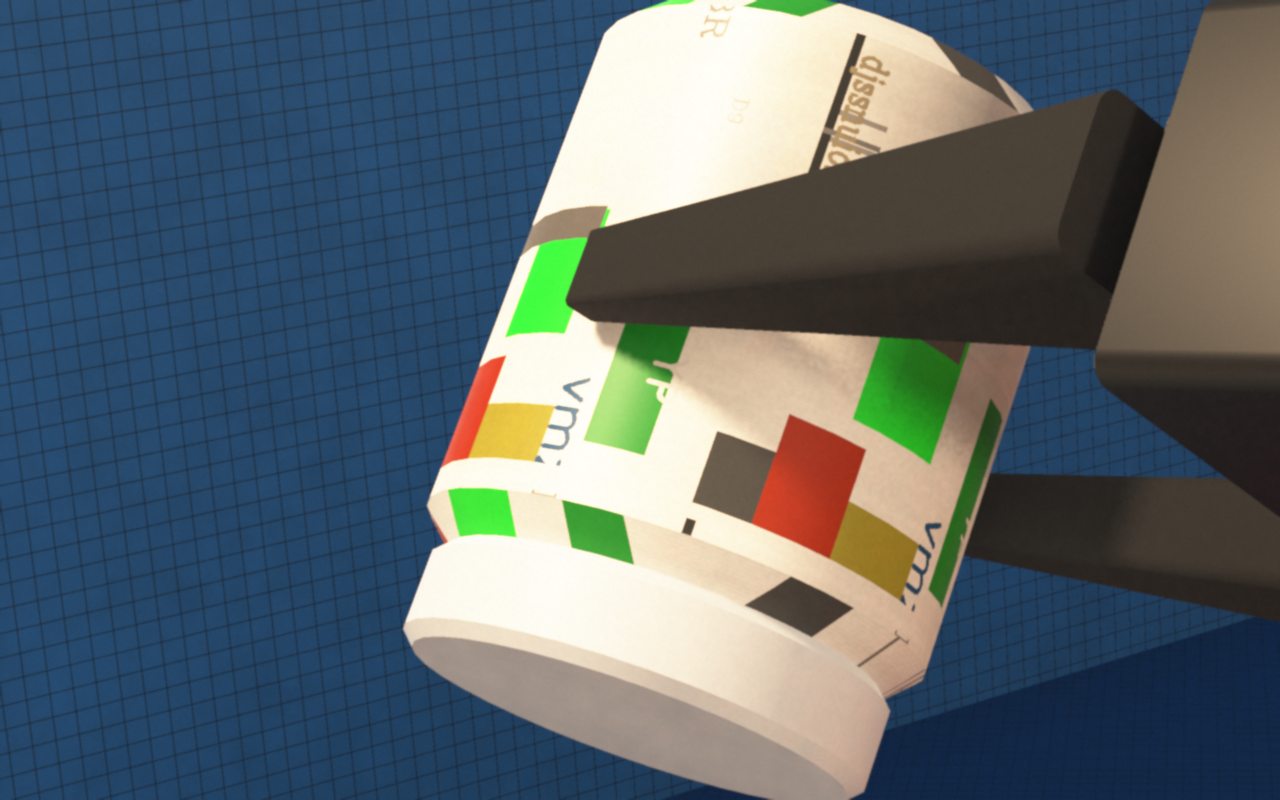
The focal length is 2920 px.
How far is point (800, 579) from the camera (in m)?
0.39
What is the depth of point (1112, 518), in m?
0.42
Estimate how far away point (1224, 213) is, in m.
0.29
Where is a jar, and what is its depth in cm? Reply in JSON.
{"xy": [716, 465], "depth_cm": 38.5}
